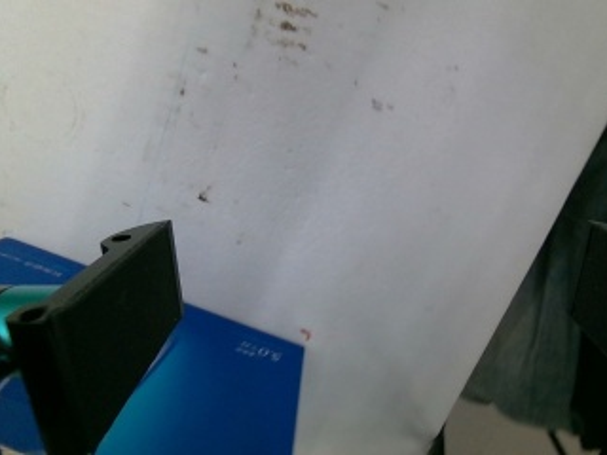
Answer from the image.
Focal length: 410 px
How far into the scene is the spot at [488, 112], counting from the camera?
~287 mm.
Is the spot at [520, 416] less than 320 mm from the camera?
No.
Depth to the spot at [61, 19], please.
~290 mm.
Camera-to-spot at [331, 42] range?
~282 mm.
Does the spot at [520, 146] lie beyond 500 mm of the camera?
No.
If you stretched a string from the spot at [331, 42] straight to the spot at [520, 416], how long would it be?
~429 mm.
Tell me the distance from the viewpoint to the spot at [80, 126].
~307 mm.
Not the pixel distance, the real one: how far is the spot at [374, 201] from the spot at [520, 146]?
~115 mm.
